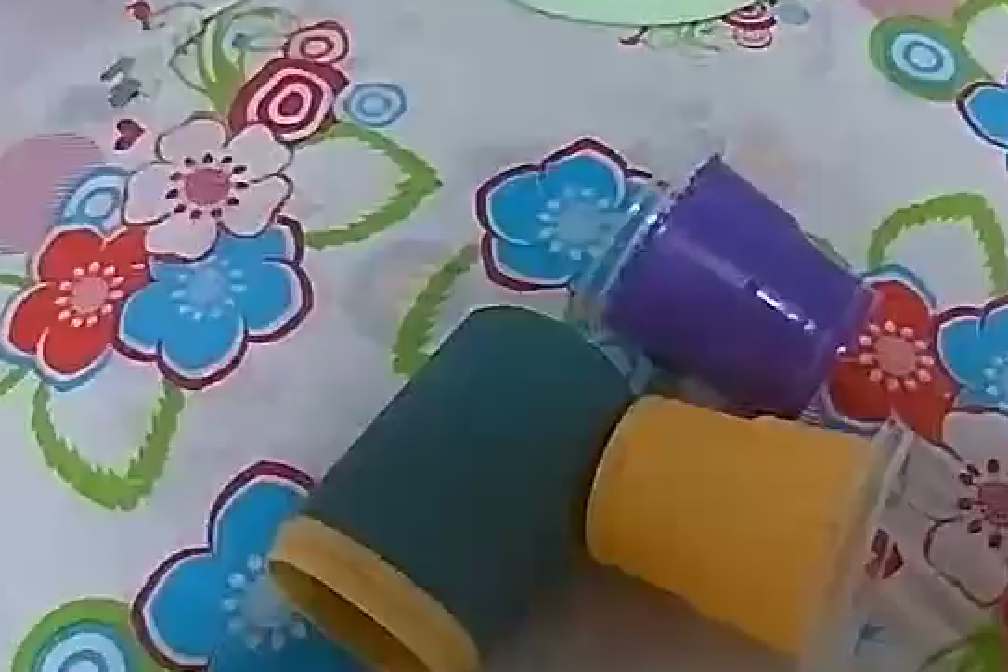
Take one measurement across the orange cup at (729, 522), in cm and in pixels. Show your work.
Physical span ~ 5.7 cm
Edge pixels: (701, 612), (763, 418)
Span in the image = sqrt((763 - 701)**2 + (612 - 418)**2) = 204 px
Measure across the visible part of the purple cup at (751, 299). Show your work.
Physical span ~ 7.8 cm
Edge pixels: (626, 221), (838, 354)
Span in the image = sqrt((838 - 626)**2 + (354 - 221)**2) = 250 px
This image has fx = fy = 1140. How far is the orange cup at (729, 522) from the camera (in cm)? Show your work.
Distance = focal length * physical span / span in the image = 1140 * 5.7 / 204 = 31.9 cm
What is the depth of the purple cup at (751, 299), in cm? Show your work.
Distance = focal length * physical span / span in the image = 1140 * 7.8 / 250 = 35.6 cm
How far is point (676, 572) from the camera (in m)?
0.317
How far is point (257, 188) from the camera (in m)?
0.438
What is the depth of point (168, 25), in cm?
48.9
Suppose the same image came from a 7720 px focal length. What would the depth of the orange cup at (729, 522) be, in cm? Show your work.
Distance = focal length * physical span / span in the image = 7720 * 5.7 / 204 = 215.7 cm
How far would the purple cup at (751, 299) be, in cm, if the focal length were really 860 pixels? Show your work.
Distance = focal length * physical span / span in the image = 860 * 7.8 / 250 = 26.8 cm
